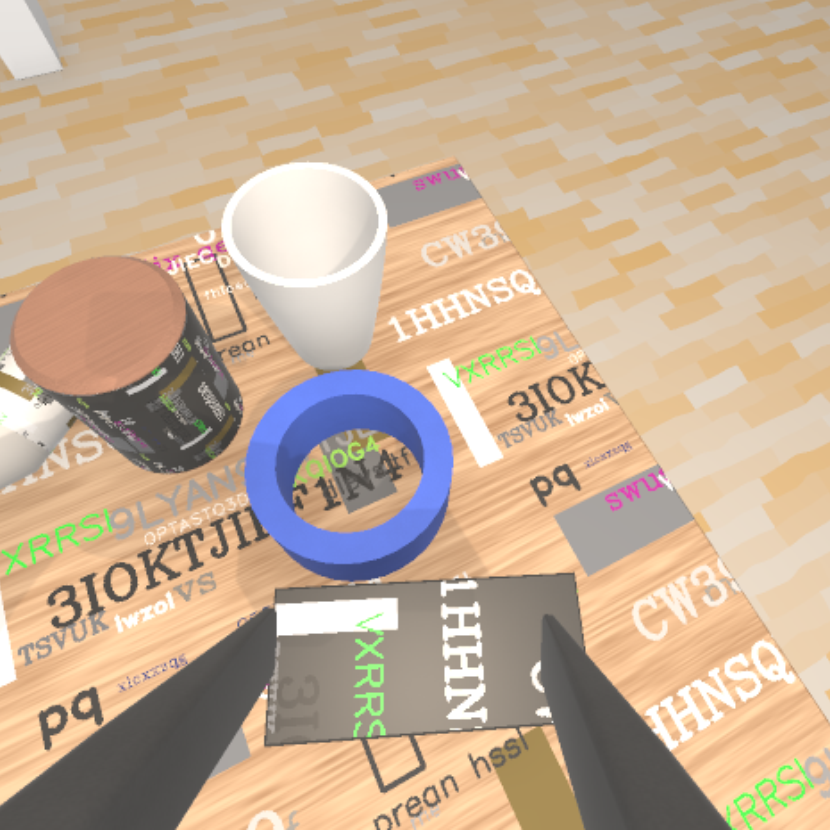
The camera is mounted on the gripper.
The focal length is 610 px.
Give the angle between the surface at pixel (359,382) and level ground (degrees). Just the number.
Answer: 0
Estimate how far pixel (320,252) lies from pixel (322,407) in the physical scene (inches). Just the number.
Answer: 4
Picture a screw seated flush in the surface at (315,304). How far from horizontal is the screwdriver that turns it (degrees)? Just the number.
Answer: 6
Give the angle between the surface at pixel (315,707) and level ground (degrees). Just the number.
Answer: 0
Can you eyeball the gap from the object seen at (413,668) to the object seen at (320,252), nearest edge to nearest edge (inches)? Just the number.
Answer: 6
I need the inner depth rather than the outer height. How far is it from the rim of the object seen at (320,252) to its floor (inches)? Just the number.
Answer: 4
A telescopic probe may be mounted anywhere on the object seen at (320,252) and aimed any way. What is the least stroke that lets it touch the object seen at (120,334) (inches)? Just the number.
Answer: 1
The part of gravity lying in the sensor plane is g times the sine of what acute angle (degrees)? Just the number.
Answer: 25
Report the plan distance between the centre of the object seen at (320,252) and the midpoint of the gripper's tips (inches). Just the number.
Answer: 8
